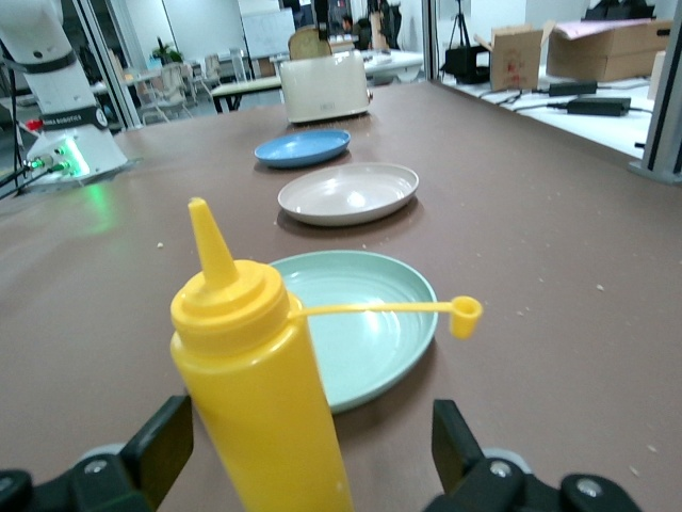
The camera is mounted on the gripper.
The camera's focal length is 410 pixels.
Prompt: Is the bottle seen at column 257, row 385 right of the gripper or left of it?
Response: left

